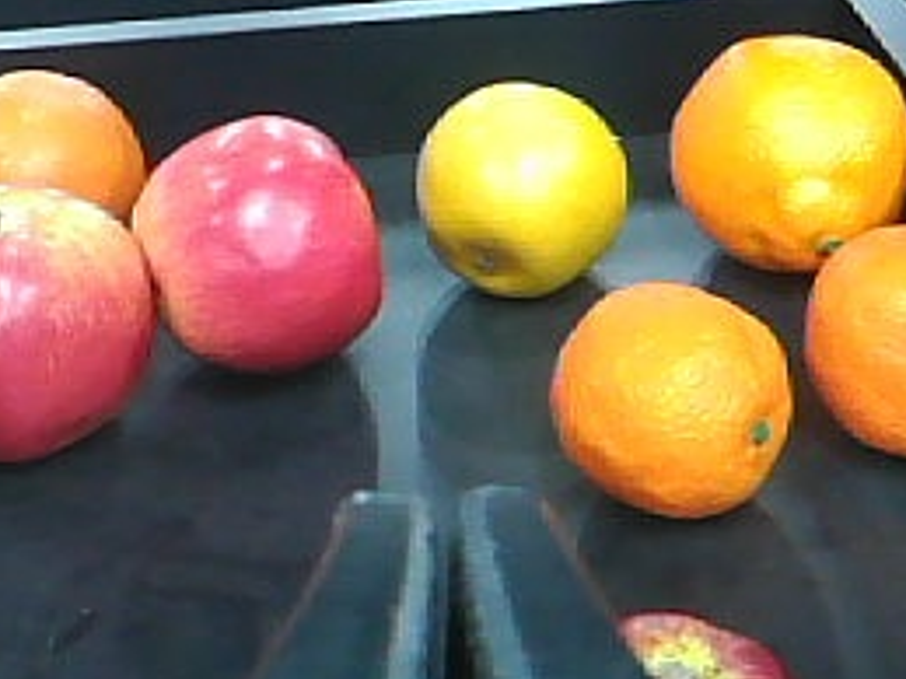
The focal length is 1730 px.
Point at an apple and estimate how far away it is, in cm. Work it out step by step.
Location: (12, 306)
Edges: (12, 187), (12, 460)
Apparent size = 460 − 187 = 273 px
Physical size ≈ 9.6 cm
Distance = focal length × physical size ÷ apparent size = 1730 × 9.6 ÷ 273 = 60.8 cm
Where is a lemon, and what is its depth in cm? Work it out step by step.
Location: (519, 173)
Edges: (522, 82), (522, 295)
Apparent size = 295 − 82 = 213 px
Physical size ≈ 8.3 cm
Distance = focal length × physical size ÷ apparent size = 1730 × 8.3 ÷ 213 = 67.4 cm
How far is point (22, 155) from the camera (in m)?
0.69
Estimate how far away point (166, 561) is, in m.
0.56
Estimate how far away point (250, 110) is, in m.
0.80
